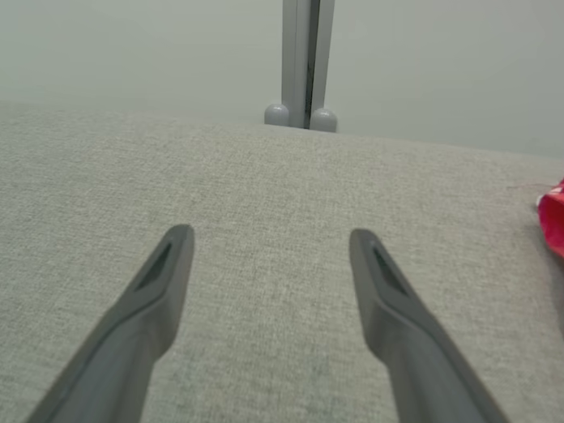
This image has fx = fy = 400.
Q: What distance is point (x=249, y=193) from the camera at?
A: About 22.4 cm.
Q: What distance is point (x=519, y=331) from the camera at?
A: About 15.8 cm.
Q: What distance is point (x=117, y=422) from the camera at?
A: About 6.1 cm.
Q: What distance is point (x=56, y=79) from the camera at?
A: About 63.9 cm.
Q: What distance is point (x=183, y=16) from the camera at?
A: About 53.2 cm.
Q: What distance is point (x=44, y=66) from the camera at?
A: About 62.7 cm.
